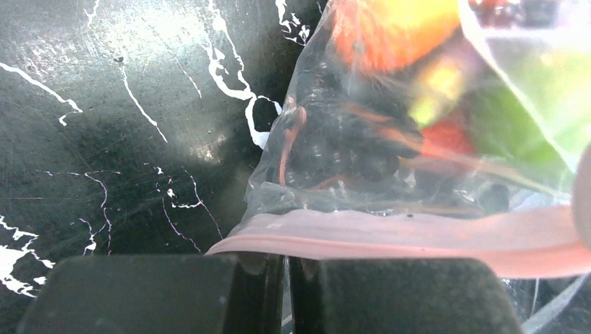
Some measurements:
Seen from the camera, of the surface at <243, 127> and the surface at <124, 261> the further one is the surface at <243, 127>.
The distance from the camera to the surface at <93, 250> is 15cm.
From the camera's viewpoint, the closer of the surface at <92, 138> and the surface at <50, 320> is the surface at <50, 320>.
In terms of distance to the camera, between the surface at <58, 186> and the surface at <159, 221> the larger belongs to the surface at <159, 221>.
